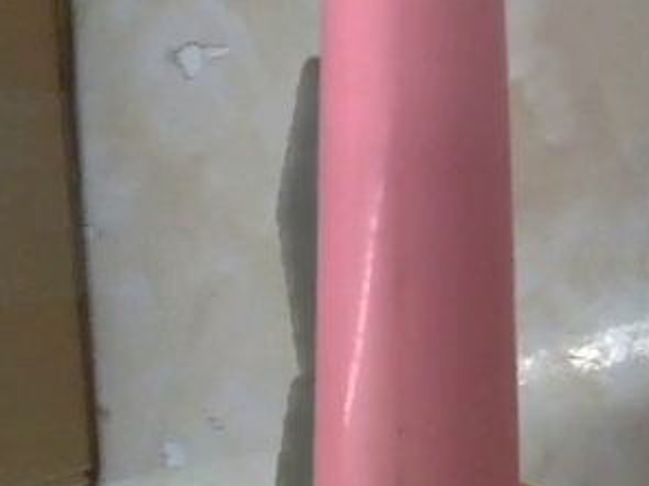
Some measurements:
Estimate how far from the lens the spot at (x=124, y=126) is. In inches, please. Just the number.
7.4

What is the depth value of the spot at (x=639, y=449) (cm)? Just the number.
10.9

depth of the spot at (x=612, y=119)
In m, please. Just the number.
0.110

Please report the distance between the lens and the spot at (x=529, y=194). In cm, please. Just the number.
11.9

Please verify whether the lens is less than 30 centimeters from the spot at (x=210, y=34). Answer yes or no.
yes

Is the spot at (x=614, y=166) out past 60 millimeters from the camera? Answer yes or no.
yes

